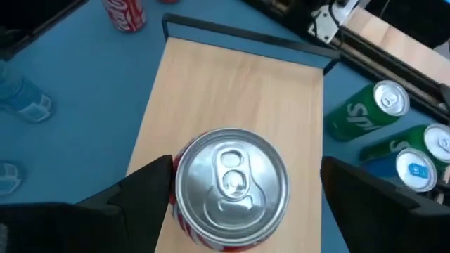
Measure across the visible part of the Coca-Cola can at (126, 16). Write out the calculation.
Actual size ≈ 6.2 cm
Endpoints: (109, 16), (145, 16)
Size in the image = 145 - 109 = 36 px
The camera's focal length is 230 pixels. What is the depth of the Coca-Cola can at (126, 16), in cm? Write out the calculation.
Depth = focal length × actual size / size in the image = 230 × 6.2 / 36 = 39.6 cm
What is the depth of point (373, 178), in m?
0.082
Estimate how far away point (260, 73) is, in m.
0.271
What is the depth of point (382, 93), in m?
0.316
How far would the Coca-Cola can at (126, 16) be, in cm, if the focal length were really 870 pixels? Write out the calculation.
Depth = focal length × actual size / size in the image = 870 × 6.2 / 36 = 149.8 cm
